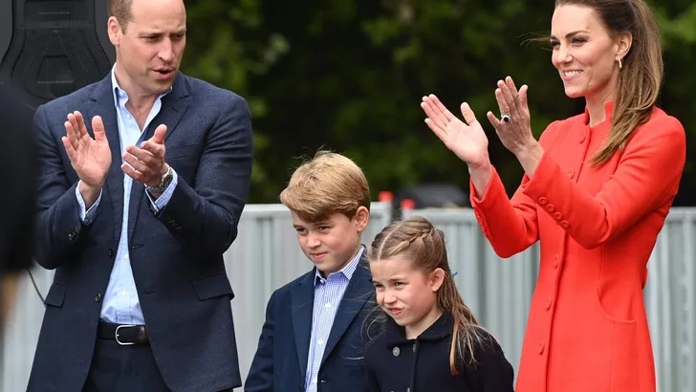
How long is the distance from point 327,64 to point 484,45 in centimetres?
229

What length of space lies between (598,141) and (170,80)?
1.62m

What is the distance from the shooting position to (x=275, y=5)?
27.8 meters

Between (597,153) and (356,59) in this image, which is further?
(356,59)

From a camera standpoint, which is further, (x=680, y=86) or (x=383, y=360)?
(x=680, y=86)

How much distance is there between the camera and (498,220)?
7.58 m

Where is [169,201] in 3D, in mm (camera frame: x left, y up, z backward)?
(519, -15, -7891)

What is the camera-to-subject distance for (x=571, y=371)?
7.32 meters

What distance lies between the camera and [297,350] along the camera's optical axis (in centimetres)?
869

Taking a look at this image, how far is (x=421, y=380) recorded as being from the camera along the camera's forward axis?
26.7 ft

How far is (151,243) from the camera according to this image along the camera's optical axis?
27.5ft

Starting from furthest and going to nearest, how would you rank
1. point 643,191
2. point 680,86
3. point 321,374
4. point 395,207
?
point 680,86
point 395,207
point 321,374
point 643,191

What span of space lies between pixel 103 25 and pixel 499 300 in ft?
15.8

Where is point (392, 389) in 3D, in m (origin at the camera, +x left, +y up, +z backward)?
(-0.13, -0.59, -8.20)

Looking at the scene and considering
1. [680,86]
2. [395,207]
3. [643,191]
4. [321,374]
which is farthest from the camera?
[680,86]

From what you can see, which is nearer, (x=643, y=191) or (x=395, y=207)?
(x=643, y=191)

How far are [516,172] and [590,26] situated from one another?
19191 mm

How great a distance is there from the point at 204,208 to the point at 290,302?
88 centimetres

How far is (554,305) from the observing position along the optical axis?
7.42 metres

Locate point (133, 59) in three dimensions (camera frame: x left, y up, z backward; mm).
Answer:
(676, 429, -8531)

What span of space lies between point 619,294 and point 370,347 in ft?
4.48

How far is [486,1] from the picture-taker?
2716 centimetres

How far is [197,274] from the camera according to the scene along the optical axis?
8.49 meters
